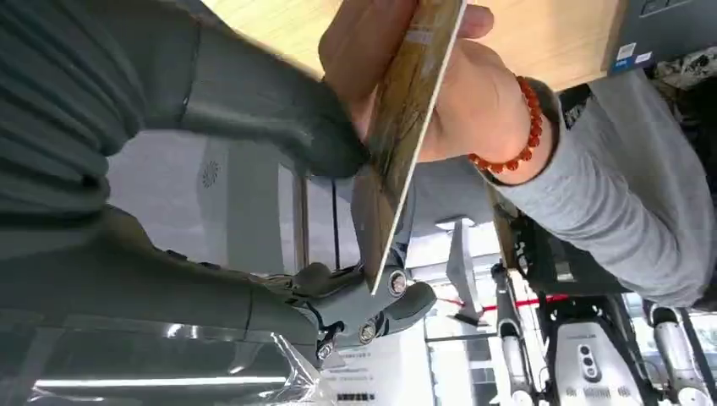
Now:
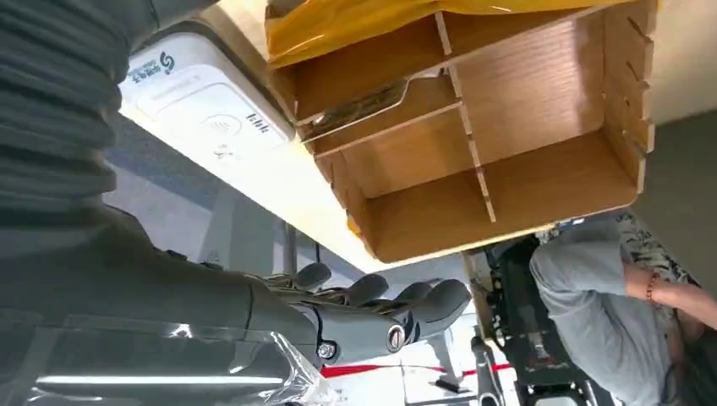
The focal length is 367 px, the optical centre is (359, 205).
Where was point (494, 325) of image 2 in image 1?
[517, 252]
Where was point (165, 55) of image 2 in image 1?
out of view
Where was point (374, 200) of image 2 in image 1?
out of view
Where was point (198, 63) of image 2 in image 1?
out of view
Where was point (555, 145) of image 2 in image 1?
out of view
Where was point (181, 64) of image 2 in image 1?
out of view
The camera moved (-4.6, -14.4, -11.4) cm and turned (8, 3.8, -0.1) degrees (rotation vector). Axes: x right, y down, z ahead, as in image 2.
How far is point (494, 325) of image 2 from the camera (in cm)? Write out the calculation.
Same point in image 1: (517, 252)
Lens distortion: small
With the camera's turn undone = (517, 252) rotated by (-8, -3.8, 0.1) degrees = (493, 304)
Shift in y = 304 - 325 = -21 px
Pixels from centre = 304 - 205 = 99 px
Depth = (focal length * move down - pixels from centre * move ahead) / shift = (367 * (-14.4) - 99 * (-11.4)) / (-21) = (-5284.8 - (-1128.6)) / (-21) = -4156.2 / (-21) = 197.9 cm
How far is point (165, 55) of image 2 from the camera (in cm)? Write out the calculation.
Same point in image 1: out of view, so can't triangulate
Depth by eye: about 23.9 cm
